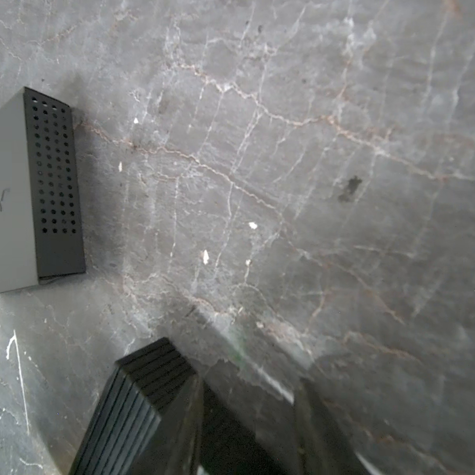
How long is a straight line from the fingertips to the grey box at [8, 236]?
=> The gap is 158 mm.
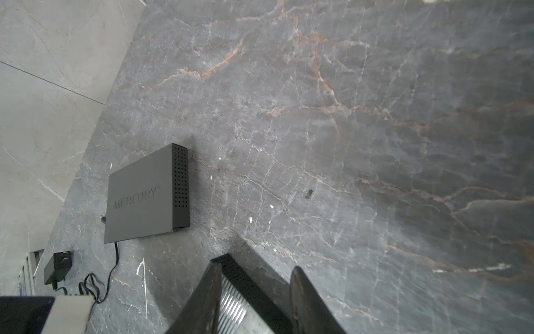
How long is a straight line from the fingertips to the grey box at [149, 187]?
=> The gap is 212 mm.
